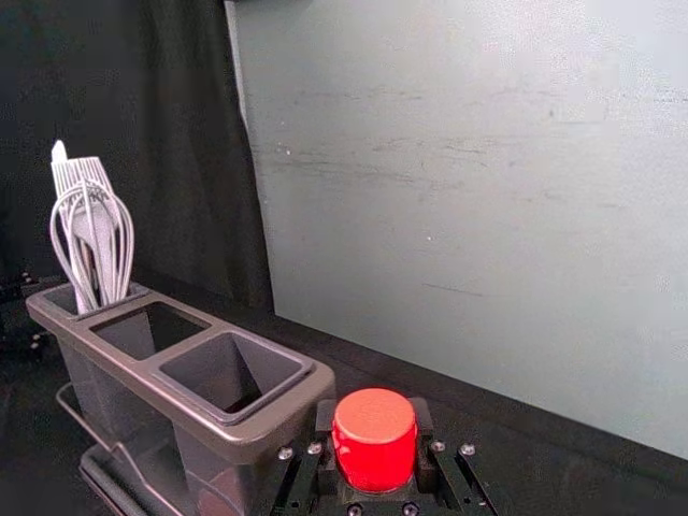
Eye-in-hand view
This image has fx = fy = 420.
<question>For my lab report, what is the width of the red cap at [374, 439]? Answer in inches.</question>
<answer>1.0 inches</answer>
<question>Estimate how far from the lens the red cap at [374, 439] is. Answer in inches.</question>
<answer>4.9 inches</answer>
